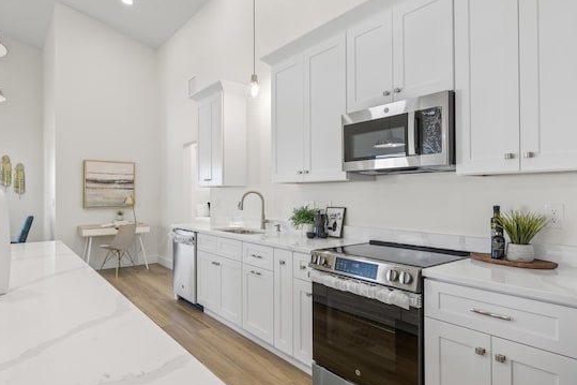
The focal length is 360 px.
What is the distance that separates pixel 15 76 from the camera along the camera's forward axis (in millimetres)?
7101

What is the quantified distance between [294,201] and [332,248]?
1.29 meters

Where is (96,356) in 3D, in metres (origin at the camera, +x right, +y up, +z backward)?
(-0.42, -0.36, -0.79)

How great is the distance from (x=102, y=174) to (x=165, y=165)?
1.09 metres

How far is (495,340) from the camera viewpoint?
5.33 ft

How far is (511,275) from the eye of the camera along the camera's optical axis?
175cm

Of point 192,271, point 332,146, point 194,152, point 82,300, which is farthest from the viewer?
point 194,152

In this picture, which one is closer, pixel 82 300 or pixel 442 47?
pixel 82 300

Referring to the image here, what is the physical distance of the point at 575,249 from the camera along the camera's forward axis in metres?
1.92

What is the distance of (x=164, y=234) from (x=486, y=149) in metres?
5.96

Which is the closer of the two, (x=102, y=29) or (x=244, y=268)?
(x=244, y=268)

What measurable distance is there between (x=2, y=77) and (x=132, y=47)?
8.81 feet

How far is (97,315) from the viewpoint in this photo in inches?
41.0

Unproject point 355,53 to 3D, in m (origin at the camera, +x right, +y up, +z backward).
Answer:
(0.49, 1.01, -2.66)

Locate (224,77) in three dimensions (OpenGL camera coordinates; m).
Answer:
(-0.89, 1.59, -5.01)

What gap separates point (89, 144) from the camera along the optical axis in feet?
20.5

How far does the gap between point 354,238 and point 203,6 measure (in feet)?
14.6

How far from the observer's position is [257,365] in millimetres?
2865

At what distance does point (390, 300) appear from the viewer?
1.95m

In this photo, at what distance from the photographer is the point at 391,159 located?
2.38 meters

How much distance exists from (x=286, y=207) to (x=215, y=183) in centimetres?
105

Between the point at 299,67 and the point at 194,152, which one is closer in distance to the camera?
the point at 299,67

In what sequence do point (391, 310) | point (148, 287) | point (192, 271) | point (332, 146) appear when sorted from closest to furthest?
point (391, 310)
point (332, 146)
point (192, 271)
point (148, 287)
